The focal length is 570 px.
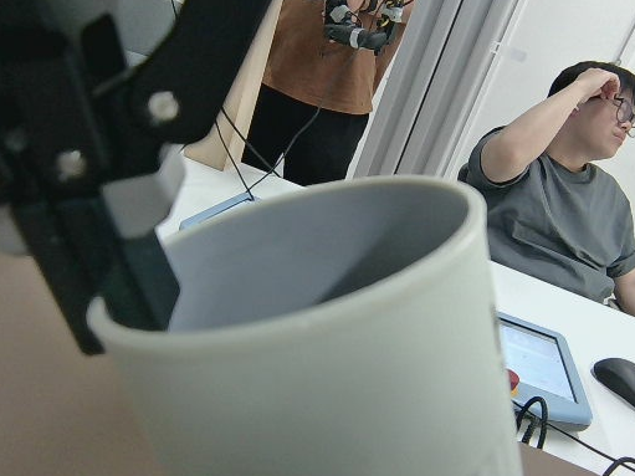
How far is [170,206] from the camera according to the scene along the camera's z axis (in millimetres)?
104

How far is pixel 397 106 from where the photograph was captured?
0.430 meters

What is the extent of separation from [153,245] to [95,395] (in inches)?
14.22

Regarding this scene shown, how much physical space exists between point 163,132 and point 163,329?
0.045m

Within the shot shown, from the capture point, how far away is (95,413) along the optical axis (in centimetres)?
41.9

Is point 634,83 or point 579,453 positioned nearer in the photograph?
point 579,453

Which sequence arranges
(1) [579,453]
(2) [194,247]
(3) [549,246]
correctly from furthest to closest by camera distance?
(3) [549,246], (1) [579,453], (2) [194,247]

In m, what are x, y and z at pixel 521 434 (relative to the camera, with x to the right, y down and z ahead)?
(0.224, 0.216, 0.632)

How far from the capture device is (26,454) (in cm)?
37.4

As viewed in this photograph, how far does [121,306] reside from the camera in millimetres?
110

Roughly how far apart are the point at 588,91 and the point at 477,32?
3.217 feet

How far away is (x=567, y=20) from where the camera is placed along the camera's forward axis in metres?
2.081

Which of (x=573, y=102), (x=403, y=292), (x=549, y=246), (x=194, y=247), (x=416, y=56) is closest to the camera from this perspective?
(x=403, y=292)

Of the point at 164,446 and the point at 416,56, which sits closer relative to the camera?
the point at 164,446

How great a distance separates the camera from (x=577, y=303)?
1.132 metres

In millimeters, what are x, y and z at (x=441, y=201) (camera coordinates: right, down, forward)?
(29, -8, 134)

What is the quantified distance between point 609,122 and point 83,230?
140.6 cm

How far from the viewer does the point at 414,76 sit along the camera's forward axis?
1.375ft

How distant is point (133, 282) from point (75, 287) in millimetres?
10

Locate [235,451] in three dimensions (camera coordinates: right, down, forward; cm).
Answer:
(-1.3, 3.4, 9.2)

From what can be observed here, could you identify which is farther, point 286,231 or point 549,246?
point 549,246

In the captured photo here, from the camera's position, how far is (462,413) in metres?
0.099

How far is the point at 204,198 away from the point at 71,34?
38.62 inches
